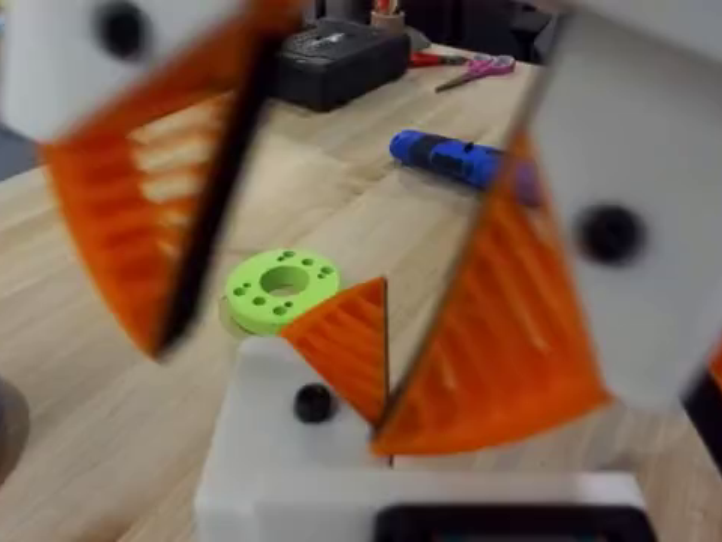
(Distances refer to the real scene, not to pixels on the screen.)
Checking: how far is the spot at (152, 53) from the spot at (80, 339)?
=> 34.4 centimeters
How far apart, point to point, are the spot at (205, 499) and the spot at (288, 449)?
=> 1.9 centimeters
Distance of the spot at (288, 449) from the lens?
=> 12.1 centimeters
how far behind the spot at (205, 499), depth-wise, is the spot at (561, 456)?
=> 21.5 centimeters
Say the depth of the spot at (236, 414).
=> 13.2 centimeters
